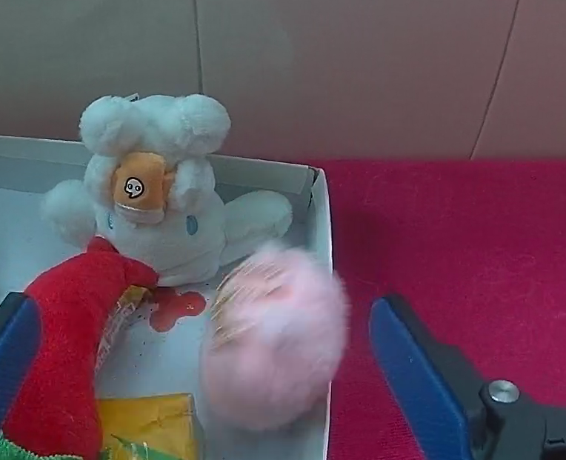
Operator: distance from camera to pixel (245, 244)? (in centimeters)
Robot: 22.1 centimeters
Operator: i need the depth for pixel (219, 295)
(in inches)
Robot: 6.8 inches
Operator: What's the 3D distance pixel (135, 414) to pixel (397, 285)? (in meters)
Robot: 0.147 meters
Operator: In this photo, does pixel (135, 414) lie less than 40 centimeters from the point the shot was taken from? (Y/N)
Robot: Y
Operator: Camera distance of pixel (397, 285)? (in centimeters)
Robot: 24.0 centimeters
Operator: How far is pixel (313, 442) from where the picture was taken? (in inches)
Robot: 6.0 inches
